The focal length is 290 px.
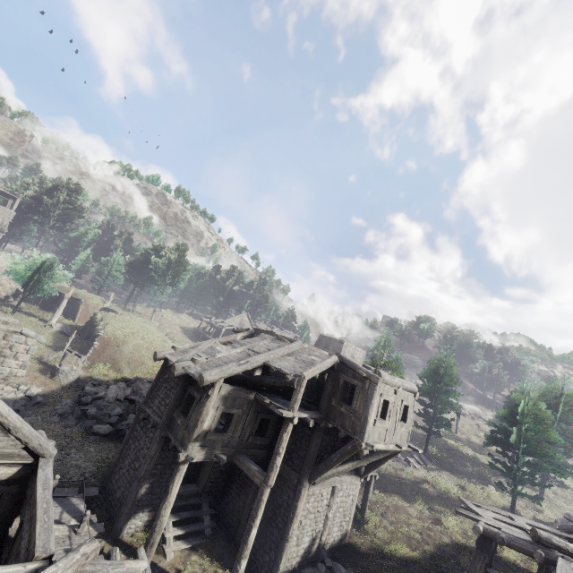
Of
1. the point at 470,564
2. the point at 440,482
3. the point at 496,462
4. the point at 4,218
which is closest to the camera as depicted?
the point at 470,564

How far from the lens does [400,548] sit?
15.5 m

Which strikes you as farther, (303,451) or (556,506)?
(556,506)

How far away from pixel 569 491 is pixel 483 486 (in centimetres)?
1630

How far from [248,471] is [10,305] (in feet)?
123

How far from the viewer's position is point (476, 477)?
27.8 metres

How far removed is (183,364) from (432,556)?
1679cm

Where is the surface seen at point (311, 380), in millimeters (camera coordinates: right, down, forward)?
(1748, 6707, 20344)

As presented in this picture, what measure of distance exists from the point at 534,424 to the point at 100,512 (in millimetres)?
28488

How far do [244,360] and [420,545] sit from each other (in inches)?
585

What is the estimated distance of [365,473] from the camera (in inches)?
622

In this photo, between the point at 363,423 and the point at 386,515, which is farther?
the point at 386,515

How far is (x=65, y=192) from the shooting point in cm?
4997

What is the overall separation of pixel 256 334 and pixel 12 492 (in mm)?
12510

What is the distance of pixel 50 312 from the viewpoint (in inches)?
1351

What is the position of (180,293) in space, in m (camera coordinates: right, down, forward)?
(-26.08, 1.65, 70.44)

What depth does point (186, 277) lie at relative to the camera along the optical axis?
5294 centimetres

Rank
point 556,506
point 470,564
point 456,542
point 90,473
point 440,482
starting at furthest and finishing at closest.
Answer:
point 556,506
point 440,482
point 456,542
point 90,473
point 470,564

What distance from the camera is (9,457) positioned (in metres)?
9.01

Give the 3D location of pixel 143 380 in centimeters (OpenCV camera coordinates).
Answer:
(-1202, 787, 2411)

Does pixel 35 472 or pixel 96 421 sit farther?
pixel 96 421

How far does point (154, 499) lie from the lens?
13.2 meters

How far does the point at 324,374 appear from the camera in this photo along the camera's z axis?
56.5 feet
